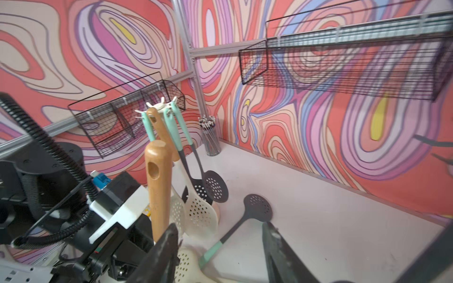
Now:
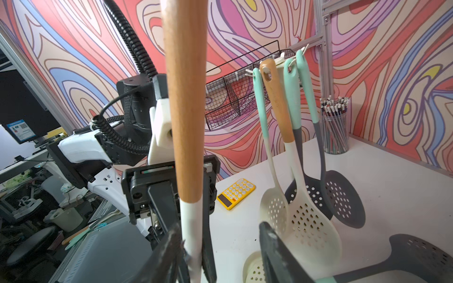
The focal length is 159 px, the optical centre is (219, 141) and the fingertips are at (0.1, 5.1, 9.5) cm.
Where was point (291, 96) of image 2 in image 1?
[173, 131]
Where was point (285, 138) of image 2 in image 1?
[173, 158]
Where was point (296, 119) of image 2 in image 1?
[178, 145]
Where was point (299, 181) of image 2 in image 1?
[188, 185]
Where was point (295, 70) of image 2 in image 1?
[171, 115]
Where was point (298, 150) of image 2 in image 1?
[183, 164]
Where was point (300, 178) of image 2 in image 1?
[188, 183]
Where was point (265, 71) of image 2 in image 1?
[151, 116]
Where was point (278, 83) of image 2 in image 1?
[162, 124]
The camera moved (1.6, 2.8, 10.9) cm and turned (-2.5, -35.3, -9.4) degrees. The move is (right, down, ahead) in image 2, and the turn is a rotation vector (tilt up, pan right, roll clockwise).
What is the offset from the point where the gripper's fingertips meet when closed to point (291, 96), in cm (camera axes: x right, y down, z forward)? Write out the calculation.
In image 1: (173, 131)
Lens distortion: small
Without the rotation = (173, 131) rotated by (2.5, 35.3, 9.4) degrees = (277, 124)
Parallax in y = 124 − 96 = 28 px
Pixels from centre = 124 − 141 = -17 px
Depth = (focal length × move down − pixels from centre × move ahead) / parallax = (159 × 2.8 − (-17) × 10.9) / 28 = (445.2 − (-185.3)) / 28 = 630.5 / 28 = 22.5 cm
Right of the camera ≈ 10.4 cm
Down from the camera ≈ -6.0 cm
From the fingertips = (right, down, depth) − fingertips = (10.4, -6.0, 22.5) − (0.1, 5.1, 9.5) = (10.3, -11.1, 13.0) cm
Between the fingers? no
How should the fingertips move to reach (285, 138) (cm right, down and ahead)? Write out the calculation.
In image 1: (173, 158)
Lens distortion: small, but non-square pixels can throw off triangulation
Estimated depth ≈ 26.1 cm
Right of the camera = (x − centre x) × depth / focal length = (285 − 219) × 26.1 / 159 = 10.8 cm
Down from the camera = (y − centre y) × depth / focal length = (138 − 141) × 26.1 / 159 = -0.5 cm
From the fingertips = (right, down, depth) − fingertips = (10.8, -0.5, 26.1) − (0.1, 5.1, 9.5) = (10.7, -5.6, 16.6) cm
Between the fingers? no
